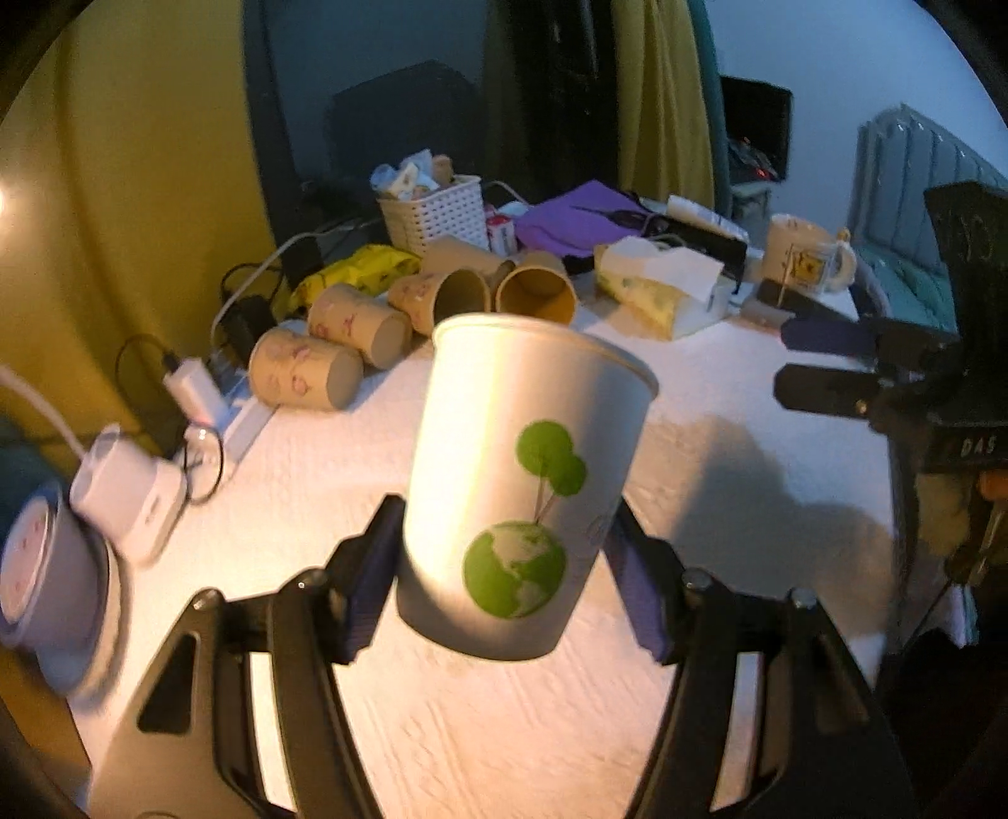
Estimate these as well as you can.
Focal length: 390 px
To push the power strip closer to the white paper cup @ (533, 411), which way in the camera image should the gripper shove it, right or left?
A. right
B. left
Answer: A
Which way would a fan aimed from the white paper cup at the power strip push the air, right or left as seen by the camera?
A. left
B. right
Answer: A
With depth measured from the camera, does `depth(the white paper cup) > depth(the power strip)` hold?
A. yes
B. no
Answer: B
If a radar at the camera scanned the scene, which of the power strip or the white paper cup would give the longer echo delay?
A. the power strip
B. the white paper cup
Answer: A
